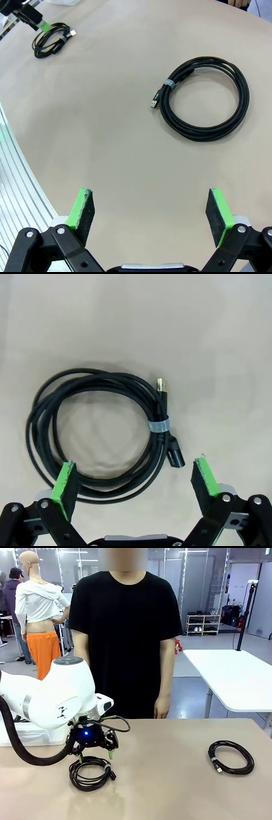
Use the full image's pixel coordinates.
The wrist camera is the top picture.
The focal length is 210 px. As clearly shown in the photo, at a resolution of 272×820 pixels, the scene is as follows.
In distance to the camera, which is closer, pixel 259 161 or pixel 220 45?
pixel 259 161

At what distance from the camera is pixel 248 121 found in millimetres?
290

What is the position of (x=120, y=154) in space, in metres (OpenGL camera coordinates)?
(-0.025, -0.031, -0.337)

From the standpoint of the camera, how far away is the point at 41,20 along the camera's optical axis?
0.414 metres

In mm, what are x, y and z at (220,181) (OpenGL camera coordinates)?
(121, -65, -272)

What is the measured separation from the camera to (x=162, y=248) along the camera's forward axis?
260mm

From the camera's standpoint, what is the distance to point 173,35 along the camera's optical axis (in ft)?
1.334

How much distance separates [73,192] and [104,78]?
0.238m

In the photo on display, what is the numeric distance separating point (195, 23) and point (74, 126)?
13.79 inches

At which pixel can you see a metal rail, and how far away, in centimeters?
[13, 170], 60.8 centimeters

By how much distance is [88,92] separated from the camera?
1.363ft

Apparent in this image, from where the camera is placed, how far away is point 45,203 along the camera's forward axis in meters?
0.521

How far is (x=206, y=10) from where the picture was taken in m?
0.412

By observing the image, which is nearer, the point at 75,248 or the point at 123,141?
the point at 75,248

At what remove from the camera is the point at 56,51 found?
514mm

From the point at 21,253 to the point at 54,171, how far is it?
0.318 metres

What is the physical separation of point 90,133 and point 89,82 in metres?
0.124
